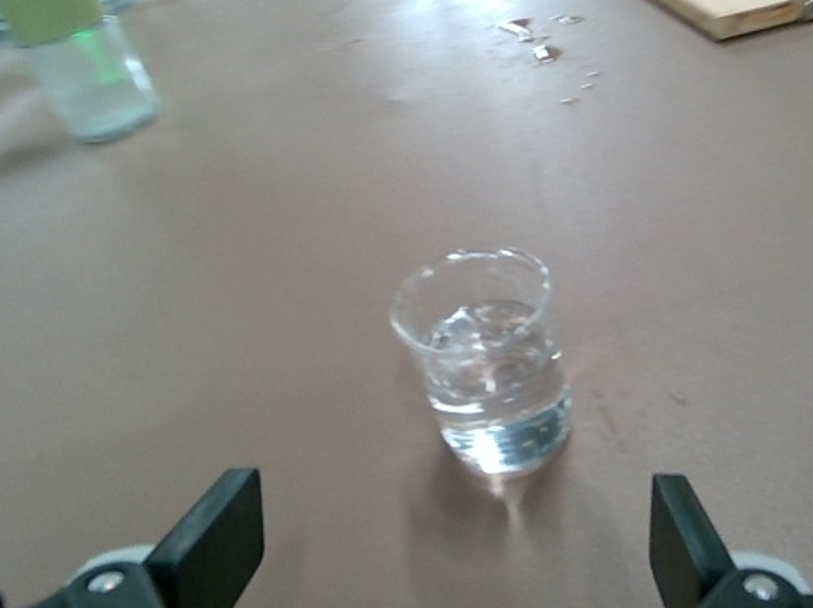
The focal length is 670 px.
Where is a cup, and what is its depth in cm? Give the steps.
Pixel: (470, 311)
Edges: (422, 374), (558, 351)
Apparent size = √((558 − 422)² + (374 − 351)²) = 138 px
Actual size ≈ 4.6 cm
Distance from the camera = focal length × actual size ÷ apparent size = 670 × 4.6 ÷ 138 = 22.3 cm
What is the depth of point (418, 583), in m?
0.19
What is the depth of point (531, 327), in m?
0.22
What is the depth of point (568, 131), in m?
0.40
